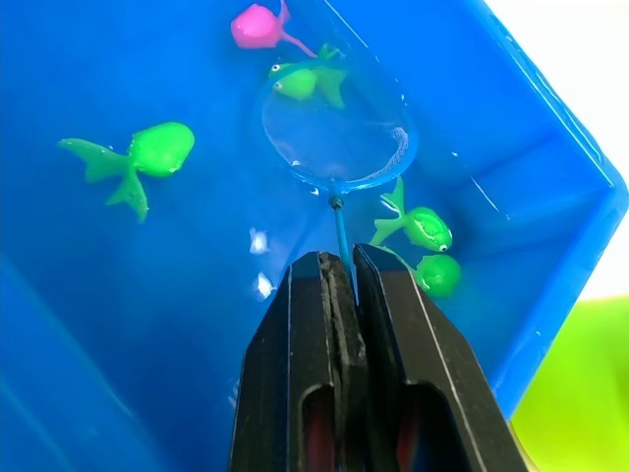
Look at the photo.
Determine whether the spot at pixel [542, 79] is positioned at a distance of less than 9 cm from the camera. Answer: Nope.
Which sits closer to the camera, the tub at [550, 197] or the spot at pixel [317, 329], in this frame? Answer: The spot at pixel [317, 329].
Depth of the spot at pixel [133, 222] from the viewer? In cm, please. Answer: 13.5 cm.
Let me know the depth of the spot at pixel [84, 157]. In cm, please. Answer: 13.4 cm.
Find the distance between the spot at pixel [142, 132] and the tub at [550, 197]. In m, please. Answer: 0.170 m.
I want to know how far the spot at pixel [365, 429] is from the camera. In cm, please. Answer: 6.3 cm.
